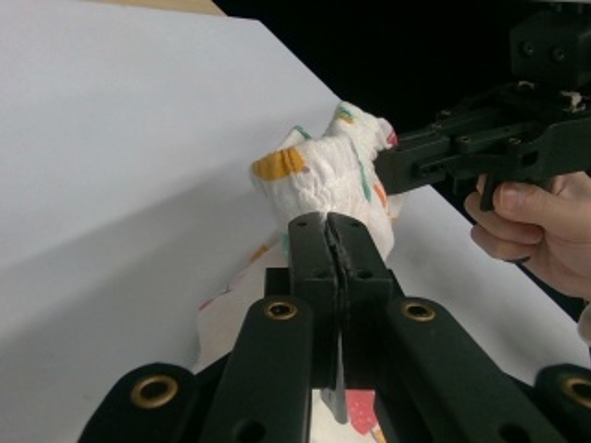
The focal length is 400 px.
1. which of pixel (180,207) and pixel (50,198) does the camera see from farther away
Pixel (180,207)
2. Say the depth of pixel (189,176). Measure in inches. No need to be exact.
9 inches
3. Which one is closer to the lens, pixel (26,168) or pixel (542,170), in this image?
Pixel (26,168)
